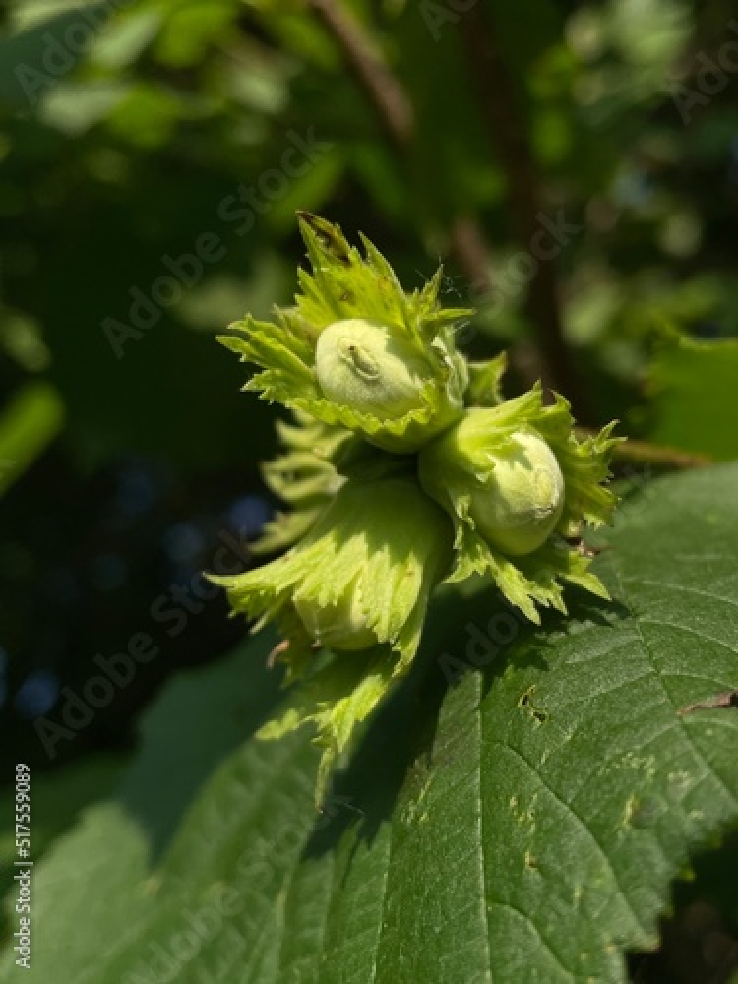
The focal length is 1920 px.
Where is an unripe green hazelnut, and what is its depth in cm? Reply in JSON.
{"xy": [520, 496], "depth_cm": 21.4}
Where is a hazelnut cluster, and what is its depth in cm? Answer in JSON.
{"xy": [398, 481], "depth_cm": 22.5}
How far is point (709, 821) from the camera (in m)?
0.195
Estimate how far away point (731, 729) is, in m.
0.200
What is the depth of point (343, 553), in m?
0.222
